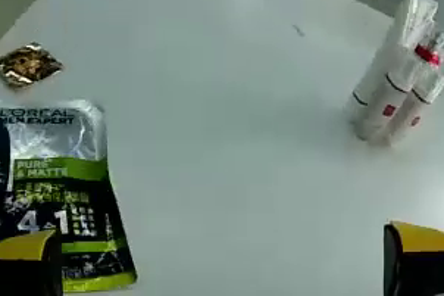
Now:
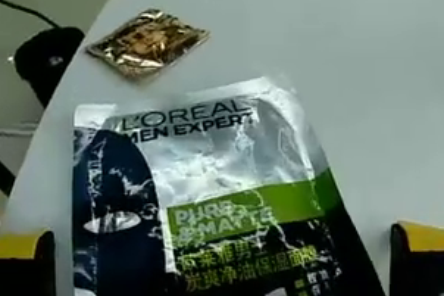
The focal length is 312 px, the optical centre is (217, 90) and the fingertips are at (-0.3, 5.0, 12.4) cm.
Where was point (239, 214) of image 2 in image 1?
[50, 168]
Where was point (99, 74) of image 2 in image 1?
out of view
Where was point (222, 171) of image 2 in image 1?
[47, 145]
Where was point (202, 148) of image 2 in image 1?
[40, 132]
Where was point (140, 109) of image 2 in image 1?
[12, 105]
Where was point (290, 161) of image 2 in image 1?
[87, 148]
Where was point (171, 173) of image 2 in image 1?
[20, 142]
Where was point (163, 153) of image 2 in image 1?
[19, 131]
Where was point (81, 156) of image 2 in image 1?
out of view
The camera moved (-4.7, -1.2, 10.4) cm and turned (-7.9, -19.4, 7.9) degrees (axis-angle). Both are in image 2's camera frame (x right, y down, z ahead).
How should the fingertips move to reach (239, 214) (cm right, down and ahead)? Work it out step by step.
In image 1: (50, 168)
Lens distortion: too large to triangulate
Depth ~ 11.5 cm
Right of the camera ~ 0.9 cm
Down from the camera ~ 4.9 cm
Offset = (right, down, depth) - fingertips = (0.9, 4.9, 11.5) - (-0.3, 5.0, 12.4) = (1.2, -0.1, -0.9) cm
Between the fingers? yes
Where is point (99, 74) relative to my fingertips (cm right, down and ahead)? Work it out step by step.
In image 1: out of view, so can't triangulate
Depth ~ 17.8 cm
Right of the camera ~ -7.1 cm
Down from the camera ~ -1.0 cm
Offset = (right, down, depth) - fingertips = (-7.1, -1.0, 17.8) - (-0.3, 5.0, 12.4) = (-6.8, -6.0, 5.4) cm
Between the fingers? no
